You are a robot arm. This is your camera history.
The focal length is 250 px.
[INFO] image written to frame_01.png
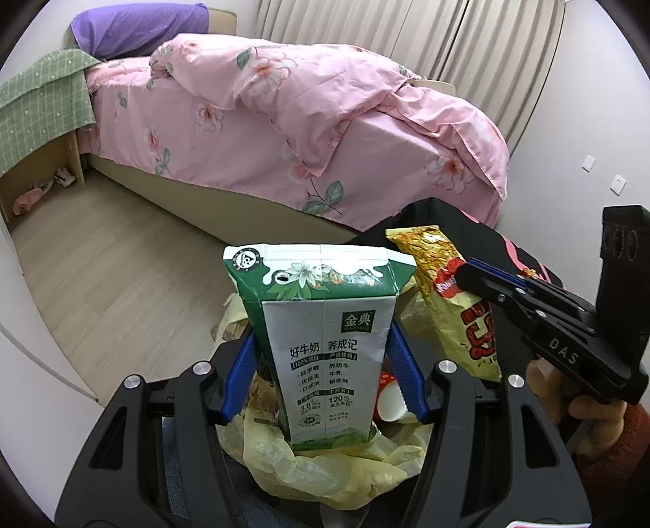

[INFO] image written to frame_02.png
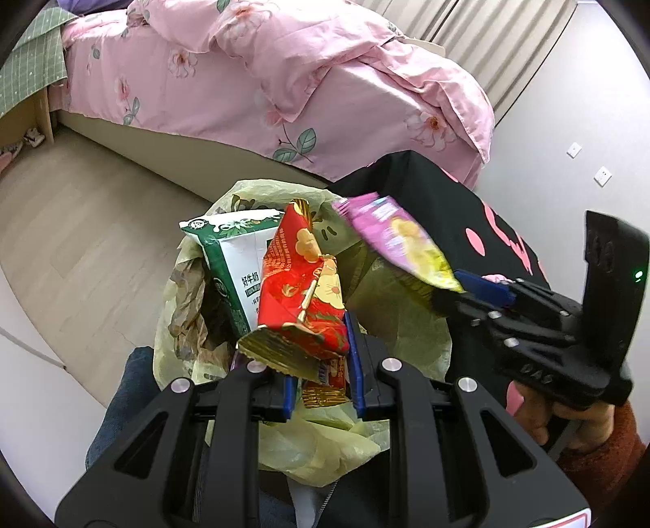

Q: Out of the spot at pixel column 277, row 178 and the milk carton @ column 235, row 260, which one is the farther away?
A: The spot at pixel column 277, row 178
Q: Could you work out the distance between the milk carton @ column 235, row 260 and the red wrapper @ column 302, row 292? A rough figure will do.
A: 3 inches
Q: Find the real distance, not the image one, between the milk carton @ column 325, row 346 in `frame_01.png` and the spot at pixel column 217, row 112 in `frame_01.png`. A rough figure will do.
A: 26 inches
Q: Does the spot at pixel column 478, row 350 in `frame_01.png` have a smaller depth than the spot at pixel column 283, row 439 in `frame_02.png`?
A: No
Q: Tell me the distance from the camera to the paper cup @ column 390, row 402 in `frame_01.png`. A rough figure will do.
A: 9 inches
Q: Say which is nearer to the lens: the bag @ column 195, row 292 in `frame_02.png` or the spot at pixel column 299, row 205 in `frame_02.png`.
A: The spot at pixel column 299, row 205 in `frame_02.png`
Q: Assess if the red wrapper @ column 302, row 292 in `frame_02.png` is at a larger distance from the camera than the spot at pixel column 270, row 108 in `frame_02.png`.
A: No
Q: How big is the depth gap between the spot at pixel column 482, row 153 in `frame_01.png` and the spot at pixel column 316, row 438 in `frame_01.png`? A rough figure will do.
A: 10 inches
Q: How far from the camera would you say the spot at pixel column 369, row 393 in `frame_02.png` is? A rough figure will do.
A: 3 inches
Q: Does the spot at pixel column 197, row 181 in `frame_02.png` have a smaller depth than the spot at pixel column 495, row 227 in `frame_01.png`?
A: Yes
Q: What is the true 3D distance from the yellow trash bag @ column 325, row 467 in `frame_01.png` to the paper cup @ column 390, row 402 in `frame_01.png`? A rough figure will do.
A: 5 inches
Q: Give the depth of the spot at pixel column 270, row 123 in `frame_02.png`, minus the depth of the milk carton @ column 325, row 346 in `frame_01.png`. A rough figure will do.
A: 15 inches
